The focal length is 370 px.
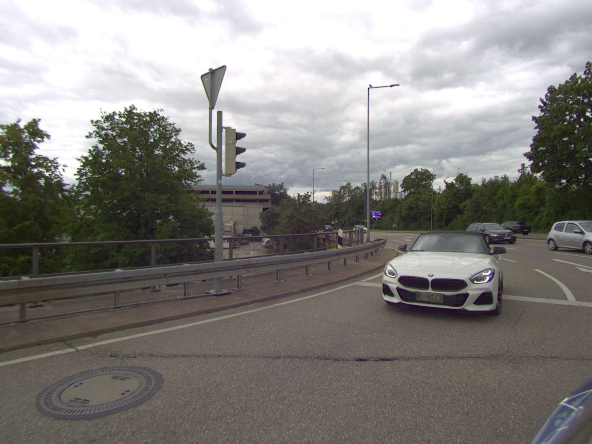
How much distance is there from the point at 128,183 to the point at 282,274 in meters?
12.4

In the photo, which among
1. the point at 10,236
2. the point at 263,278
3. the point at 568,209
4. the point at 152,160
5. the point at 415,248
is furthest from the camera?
the point at 568,209

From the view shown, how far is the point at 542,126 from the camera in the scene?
4119 centimetres

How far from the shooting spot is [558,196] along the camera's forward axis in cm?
4309

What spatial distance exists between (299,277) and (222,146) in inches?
149

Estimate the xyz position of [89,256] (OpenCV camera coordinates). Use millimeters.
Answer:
(-10493, 1693, 18409)

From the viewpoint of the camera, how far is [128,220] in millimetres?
21249

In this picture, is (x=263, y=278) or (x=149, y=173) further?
(x=149, y=173)

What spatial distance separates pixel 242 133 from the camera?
756cm

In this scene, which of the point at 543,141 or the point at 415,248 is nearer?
the point at 415,248

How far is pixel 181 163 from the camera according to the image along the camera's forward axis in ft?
73.7

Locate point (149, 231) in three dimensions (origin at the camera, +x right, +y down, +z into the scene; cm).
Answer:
(-860, 55, 2144)

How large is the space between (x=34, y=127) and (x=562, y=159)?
4443 centimetres

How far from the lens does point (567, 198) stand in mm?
42296

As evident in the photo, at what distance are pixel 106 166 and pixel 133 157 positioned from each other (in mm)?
3599

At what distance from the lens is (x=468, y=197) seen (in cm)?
6779

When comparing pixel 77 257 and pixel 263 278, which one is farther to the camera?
pixel 77 257

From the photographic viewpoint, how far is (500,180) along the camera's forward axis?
56432 millimetres

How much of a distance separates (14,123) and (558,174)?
4522 cm

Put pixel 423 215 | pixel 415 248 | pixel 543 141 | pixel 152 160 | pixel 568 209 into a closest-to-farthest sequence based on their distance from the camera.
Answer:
pixel 415 248 → pixel 152 160 → pixel 543 141 → pixel 568 209 → pixel 423 215

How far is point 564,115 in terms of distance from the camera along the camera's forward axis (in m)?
38.3

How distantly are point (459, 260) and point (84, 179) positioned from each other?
59.5 feet

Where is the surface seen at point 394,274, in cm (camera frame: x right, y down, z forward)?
(168, 86, 658)
